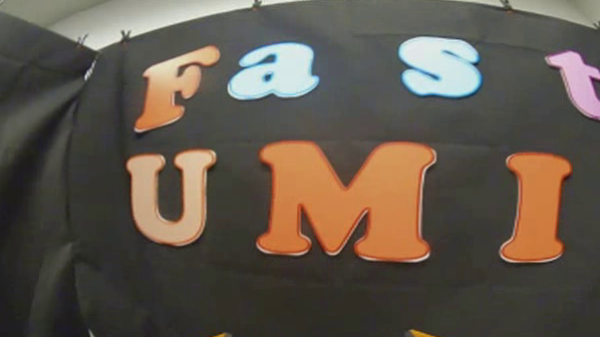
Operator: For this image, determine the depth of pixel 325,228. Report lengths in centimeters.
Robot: 69.3 cm
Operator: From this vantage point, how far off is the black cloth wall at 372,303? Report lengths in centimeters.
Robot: 63.9 cm
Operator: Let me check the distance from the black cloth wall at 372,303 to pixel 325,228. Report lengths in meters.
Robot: 0.217 m
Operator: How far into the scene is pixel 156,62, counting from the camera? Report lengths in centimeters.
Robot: 94.1 cm
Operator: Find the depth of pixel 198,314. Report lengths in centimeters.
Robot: 76.2 cm
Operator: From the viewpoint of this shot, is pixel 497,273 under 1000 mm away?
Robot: yes
